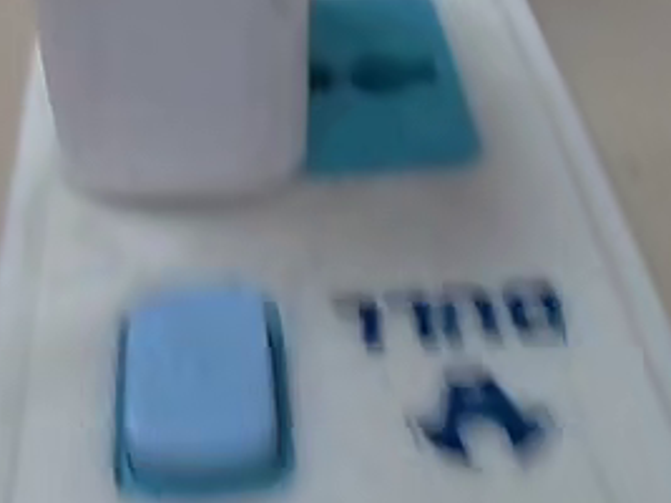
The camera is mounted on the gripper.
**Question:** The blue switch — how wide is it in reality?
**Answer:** 0.013 metres.

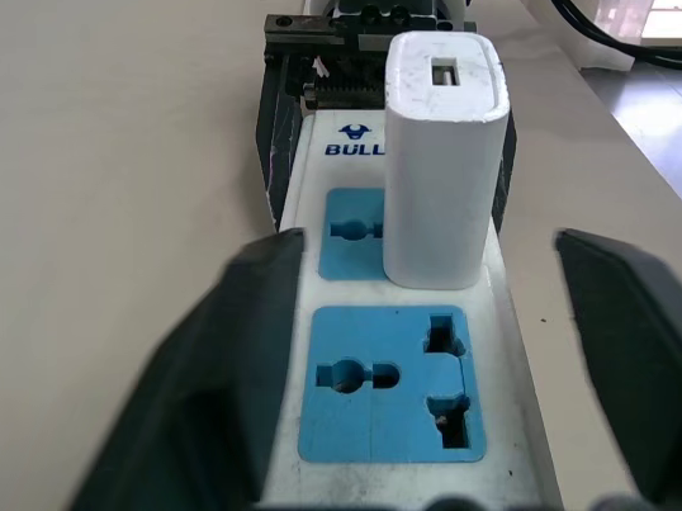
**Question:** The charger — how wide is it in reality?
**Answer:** 0.024 metres.

